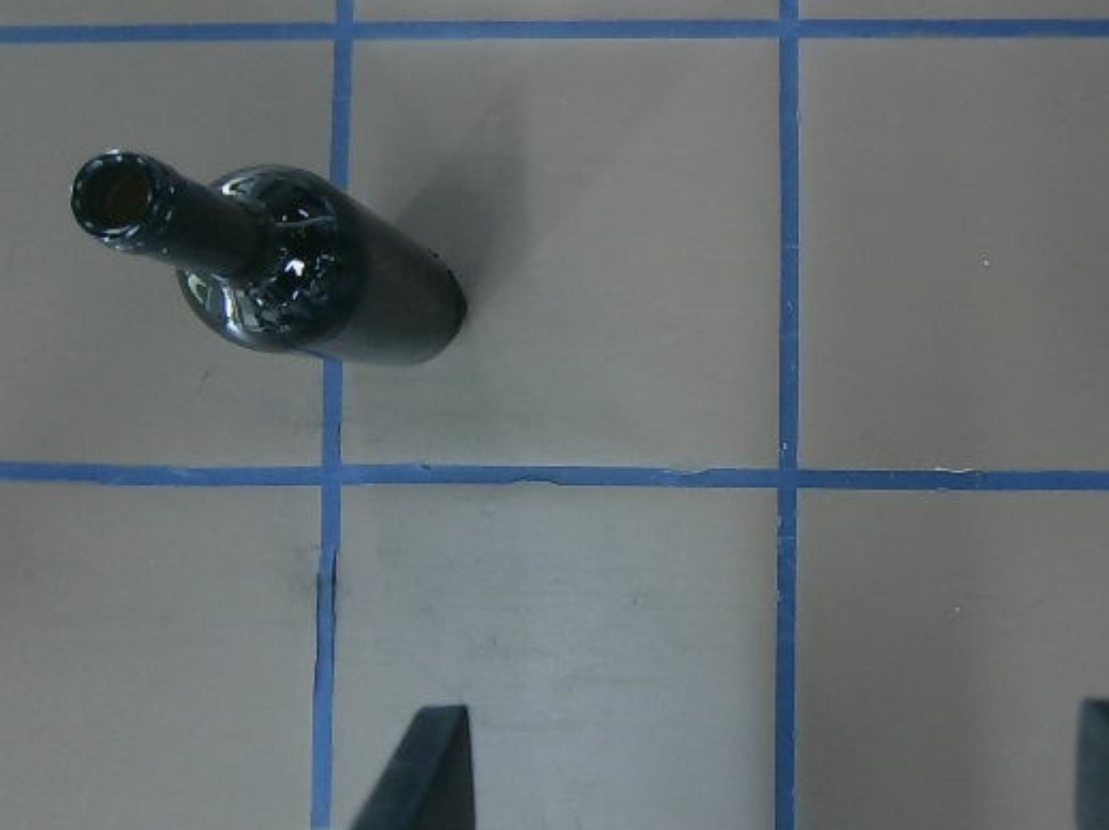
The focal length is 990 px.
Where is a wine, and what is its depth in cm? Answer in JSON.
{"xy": [302, 272], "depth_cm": 35.5}
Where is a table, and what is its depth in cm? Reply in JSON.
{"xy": [1007, 264], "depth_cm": 51.8}
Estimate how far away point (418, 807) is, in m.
0.119
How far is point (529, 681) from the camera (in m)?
0.515
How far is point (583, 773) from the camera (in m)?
0.511
